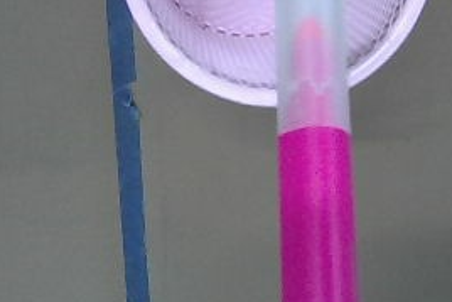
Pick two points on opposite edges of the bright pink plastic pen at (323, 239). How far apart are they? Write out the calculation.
Physical size ≈ 1.5 cm
Edge pixels: (280, 242), (354, 237)
Apparent size = √((354 − 280)² + (242 − 237)²) = 74 px
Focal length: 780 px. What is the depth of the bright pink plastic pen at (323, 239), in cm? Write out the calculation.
Depth = focal length × physical size / apparent size = 780 × 1.5 / 74 = 15.8 cm
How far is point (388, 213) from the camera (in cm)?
34.7
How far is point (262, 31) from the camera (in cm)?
31.8
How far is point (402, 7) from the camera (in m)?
0.23
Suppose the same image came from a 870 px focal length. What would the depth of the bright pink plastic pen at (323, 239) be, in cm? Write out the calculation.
Depth = focal length × physical size / apparent size = 870 × 1.5 / 74 = 17.6 cm
